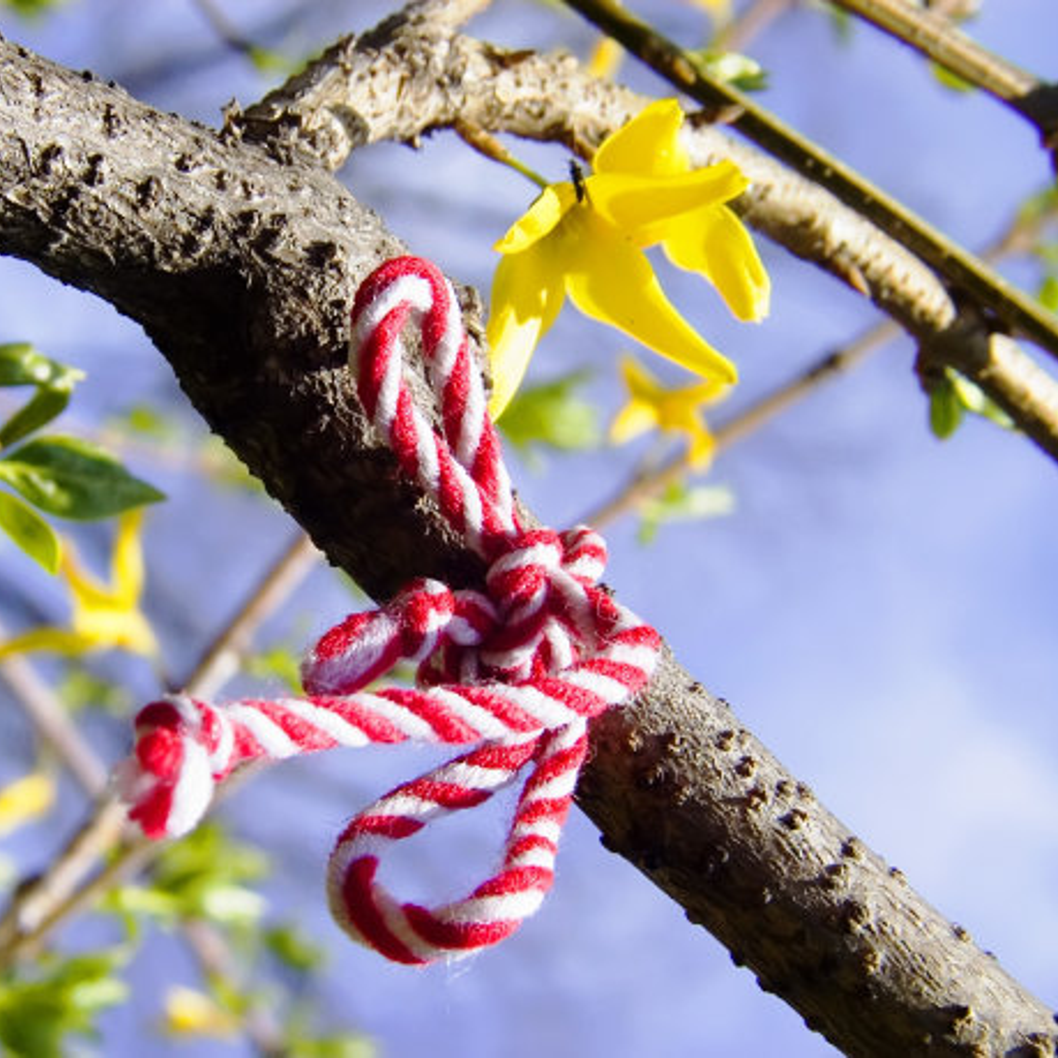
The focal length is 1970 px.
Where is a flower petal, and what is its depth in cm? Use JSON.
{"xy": [522, 314], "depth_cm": 20.0}
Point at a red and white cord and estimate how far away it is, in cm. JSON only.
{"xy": [459, 653], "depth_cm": 17.7}
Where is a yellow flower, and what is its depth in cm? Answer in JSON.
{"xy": [614, 247], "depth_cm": 20.0}
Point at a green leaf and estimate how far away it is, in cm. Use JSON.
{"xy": [67, 478], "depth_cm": 22.7}
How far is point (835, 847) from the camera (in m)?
0.183
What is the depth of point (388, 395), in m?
0.172
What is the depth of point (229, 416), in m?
0.186
